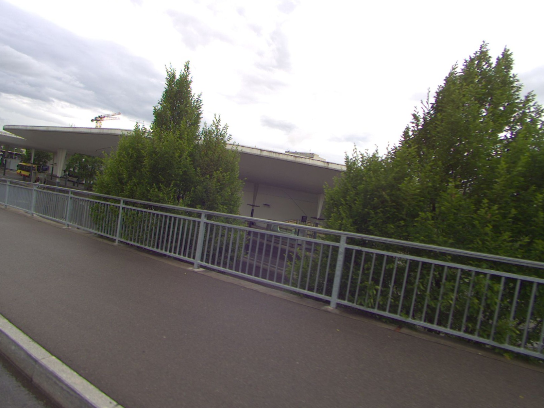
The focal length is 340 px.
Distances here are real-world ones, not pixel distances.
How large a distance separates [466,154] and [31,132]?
28900 millimetres

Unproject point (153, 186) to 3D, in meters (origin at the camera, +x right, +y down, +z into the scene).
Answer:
(-2.44, -0.35, 6.80)

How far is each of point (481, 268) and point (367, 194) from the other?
160 centimetres

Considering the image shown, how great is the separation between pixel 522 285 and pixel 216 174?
513cm

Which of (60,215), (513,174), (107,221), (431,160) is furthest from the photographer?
(60,215)

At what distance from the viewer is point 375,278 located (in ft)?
14.3

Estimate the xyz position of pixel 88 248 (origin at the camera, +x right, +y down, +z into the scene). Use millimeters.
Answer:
(-3630, 837, 6430)

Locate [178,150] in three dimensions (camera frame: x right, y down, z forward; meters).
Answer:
(-2.01, -1.09, 7.10)

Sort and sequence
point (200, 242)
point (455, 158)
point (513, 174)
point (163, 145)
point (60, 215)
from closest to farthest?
point (513, 174)
point (455, 158)
point (200, 242)
point (163, 145)
point (60, 215)

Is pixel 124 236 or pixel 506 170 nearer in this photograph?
pixel 506 170

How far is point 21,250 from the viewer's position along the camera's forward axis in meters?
5.78

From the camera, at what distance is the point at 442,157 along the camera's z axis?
461 cm

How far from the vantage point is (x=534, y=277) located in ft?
11.5

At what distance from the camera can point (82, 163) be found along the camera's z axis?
154ft

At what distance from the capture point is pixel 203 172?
7112 mm

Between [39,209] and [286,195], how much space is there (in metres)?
44.6

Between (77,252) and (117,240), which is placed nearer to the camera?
(77,252)

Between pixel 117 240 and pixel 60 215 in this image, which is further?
pixel 60 215

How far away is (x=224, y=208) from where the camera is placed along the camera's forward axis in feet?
23.1

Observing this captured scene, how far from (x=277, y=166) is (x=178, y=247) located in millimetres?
11076

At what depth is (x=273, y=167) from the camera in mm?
17180

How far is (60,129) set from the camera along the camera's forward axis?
20754mm

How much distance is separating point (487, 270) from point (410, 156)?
5.60 ft
